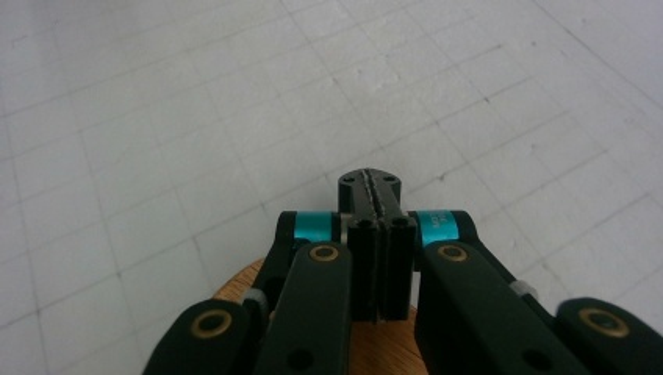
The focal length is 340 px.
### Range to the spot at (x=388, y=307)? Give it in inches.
2.9 inches

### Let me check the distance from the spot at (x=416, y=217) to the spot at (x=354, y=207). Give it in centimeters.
1.4 centimeters

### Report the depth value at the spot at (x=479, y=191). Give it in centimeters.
11.6 centimeters

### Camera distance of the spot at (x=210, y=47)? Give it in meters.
0.143 meters

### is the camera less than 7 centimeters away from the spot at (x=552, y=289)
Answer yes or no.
No

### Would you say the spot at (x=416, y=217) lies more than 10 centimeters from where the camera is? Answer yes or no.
No

